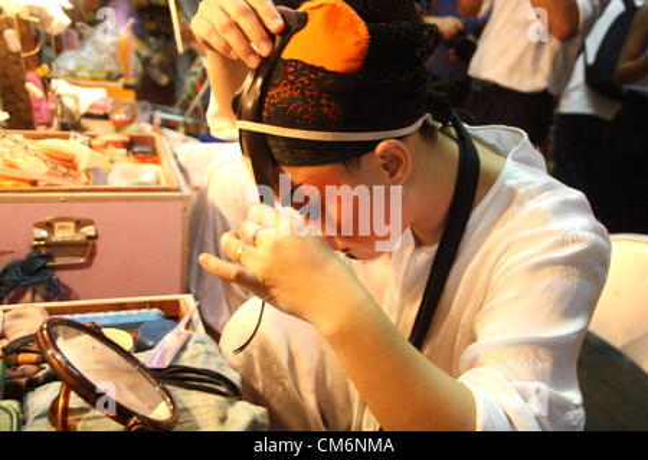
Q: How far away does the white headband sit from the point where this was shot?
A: 75.7cm
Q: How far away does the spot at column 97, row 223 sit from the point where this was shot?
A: 109.5cm
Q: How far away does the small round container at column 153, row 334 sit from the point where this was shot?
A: 89.6cm
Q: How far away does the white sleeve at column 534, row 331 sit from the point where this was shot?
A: 75.7cm
